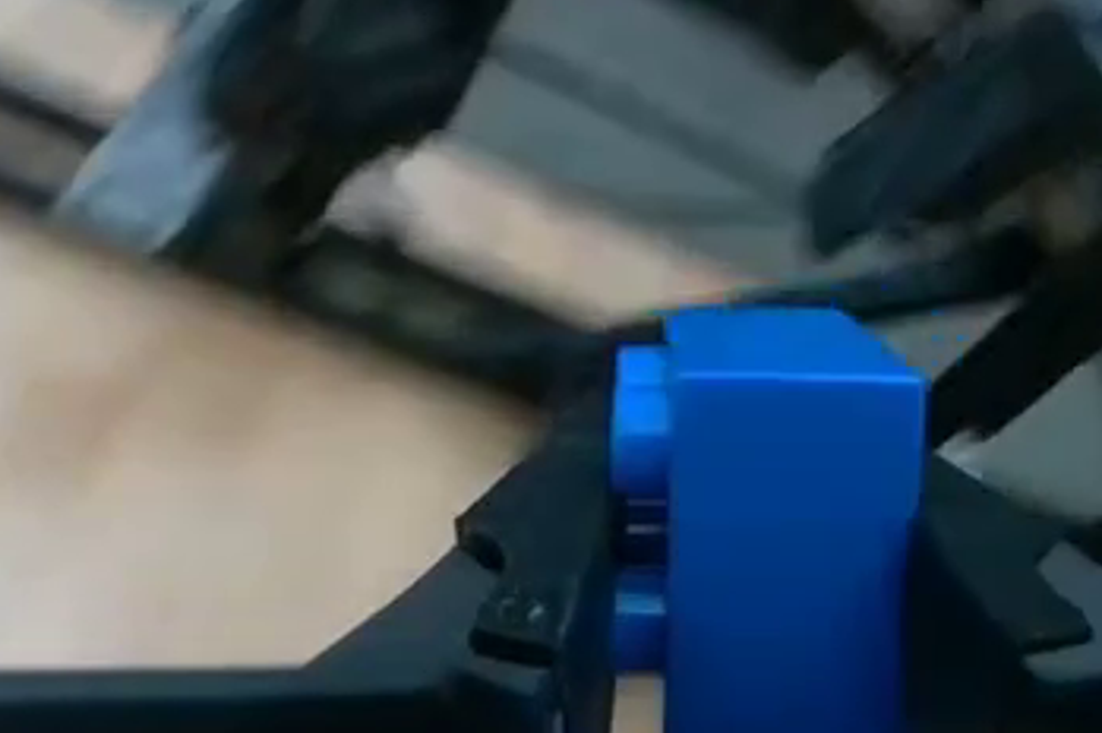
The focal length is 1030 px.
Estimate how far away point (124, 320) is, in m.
0.466
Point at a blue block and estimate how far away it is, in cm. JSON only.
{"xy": [794, 390], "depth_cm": 7.7}
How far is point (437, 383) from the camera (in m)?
0.530
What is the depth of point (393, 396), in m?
0.512
